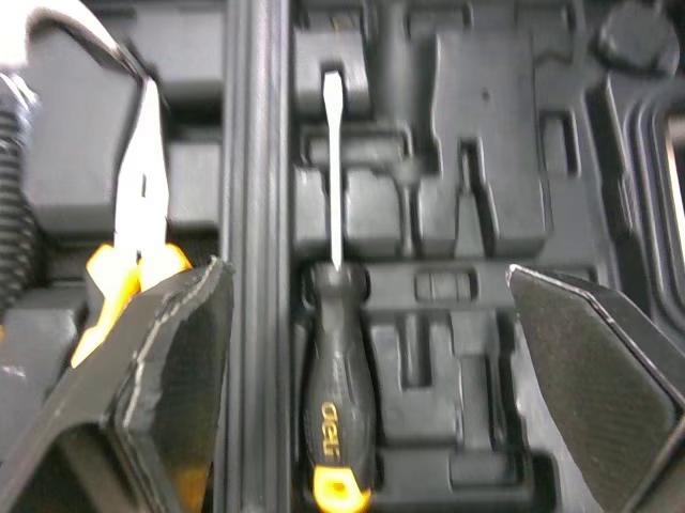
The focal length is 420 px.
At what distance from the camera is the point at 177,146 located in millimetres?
157

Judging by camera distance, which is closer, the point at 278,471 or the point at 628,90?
the point at 278,471

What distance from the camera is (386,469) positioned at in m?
0.14

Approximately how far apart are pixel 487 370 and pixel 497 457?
30 millimetres

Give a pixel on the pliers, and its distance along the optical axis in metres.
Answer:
[138,202], 0.150 metres

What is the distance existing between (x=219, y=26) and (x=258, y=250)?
0.09 metres

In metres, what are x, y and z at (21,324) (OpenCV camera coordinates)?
(-0.106, 0.023, 0.137)

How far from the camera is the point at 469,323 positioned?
15.4 cm

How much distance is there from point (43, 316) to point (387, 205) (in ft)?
0.41

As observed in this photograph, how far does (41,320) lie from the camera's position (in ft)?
0.45

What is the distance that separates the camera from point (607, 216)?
16.0 cm

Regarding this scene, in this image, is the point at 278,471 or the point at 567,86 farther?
the point at 567,86

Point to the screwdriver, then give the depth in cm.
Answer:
(337, 410), 13.4 cm

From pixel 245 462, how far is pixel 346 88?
0.464ft

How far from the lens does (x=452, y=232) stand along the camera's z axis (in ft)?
0.52

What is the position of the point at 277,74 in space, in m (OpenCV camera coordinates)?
(-0.025, -0.070, 0.161)

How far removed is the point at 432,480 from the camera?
14.5 centimetres

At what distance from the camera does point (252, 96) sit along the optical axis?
15.9 centimetres
